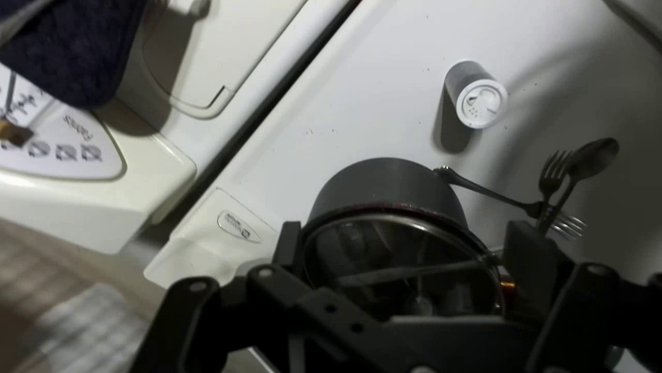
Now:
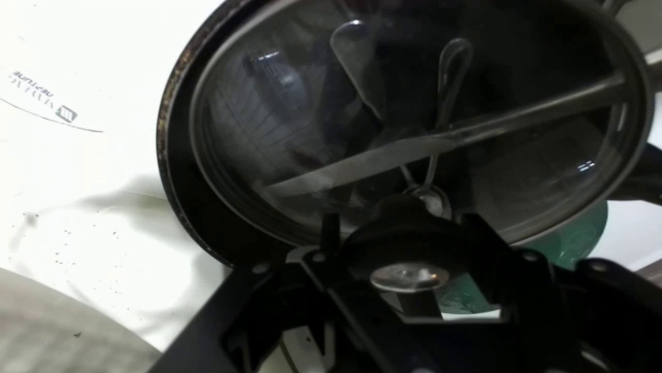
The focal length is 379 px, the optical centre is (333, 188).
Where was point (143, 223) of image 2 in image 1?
hidden
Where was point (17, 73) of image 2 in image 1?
[228, 215]
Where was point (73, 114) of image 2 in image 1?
[248, 233]
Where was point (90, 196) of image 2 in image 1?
hidden
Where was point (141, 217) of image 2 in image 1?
hidden
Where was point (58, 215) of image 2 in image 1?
hidden
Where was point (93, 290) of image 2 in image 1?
hidden
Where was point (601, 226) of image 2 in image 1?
hidden
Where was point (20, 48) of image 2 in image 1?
[230, 202]
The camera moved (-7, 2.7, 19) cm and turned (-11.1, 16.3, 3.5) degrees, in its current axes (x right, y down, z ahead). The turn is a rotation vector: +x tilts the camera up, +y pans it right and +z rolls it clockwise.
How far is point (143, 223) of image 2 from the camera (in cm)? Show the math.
Match in image 1: hidden, so can't triangulate
Depth by eye ≈ 27.8 cm
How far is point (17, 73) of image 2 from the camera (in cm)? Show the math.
Match in image 1: (228, 215)
Lens distortion: small
Without the rotation = (228, 215) rotated by (11.1, -16.3, -3.5) degrees = (97, 150)
Shift in x = 97 - 17 = 80 px
Pixels from centre = 97 - 333 = -236 px
Depth = (focal length · move right - pixels from centre · move ahead) / shift = (379 · (-7) - (-236) · 19) / 80 = (-2653 - (-4484)) / 80 = 1831 / 80 = 22.9 cm
